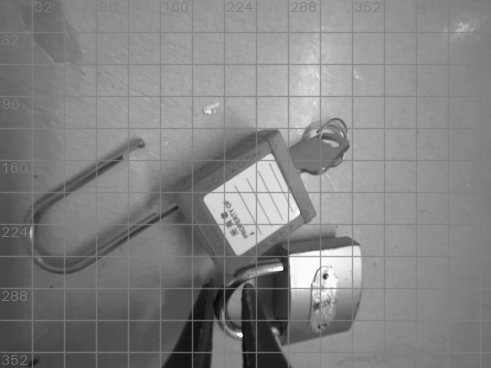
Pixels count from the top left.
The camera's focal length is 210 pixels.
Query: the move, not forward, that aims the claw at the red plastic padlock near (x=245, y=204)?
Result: Right by 0.7 cm, up by 4.4 cm.
